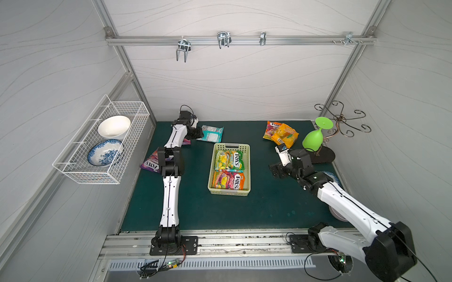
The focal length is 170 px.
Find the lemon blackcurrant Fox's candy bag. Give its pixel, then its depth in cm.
(232, 180), 93.0 cm
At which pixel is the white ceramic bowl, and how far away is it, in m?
(110, 127), 0.786 m
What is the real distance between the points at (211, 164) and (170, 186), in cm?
27.4
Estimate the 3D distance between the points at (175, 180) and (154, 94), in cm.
65.0
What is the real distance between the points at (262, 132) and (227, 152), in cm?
30.2
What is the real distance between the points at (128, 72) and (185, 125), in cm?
45.2
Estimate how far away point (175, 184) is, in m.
0.701
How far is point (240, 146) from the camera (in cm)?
102.4
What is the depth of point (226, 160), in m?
0.989
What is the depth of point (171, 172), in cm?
71.1
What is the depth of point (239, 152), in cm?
103.8
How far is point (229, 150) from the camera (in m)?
1.037
